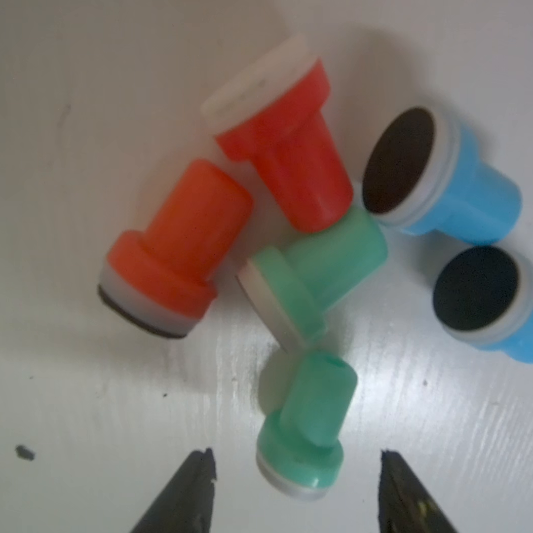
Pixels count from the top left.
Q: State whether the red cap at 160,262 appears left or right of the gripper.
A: Left
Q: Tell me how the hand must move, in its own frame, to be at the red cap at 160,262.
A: Left by 0.030 m, then up by 0.057 m, then forward by 0.006 m
